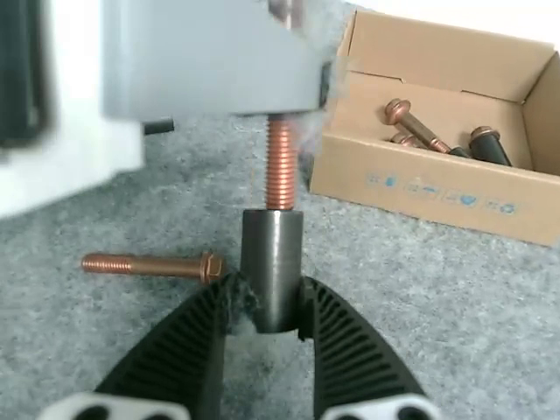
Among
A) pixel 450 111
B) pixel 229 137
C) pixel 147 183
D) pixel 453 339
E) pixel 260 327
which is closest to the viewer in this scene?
pixel 260 327

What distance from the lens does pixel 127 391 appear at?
76 millimetres

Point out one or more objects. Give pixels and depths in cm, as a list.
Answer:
- black sleeve (272,254): 11.6 cm

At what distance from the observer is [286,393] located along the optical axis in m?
0.17

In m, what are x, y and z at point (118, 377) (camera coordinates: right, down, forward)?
(-0.034, 0.033, 0.079)

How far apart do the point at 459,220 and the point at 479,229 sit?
13 millimetres

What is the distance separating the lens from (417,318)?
0.654ft

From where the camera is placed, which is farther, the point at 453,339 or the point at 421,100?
the point at 421,100

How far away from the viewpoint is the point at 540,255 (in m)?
0.23

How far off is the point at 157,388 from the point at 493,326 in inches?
7.00

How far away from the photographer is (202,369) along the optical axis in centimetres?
8.6

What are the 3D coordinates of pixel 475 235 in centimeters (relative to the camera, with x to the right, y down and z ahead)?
(11.1, 1.5, 23.6)

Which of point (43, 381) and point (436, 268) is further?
point (436, 268)

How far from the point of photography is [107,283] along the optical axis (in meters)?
0.20

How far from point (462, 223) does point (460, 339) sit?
0.235 feet

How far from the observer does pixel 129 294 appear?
198 mm

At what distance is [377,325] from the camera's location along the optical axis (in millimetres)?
196

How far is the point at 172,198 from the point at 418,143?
170 mm
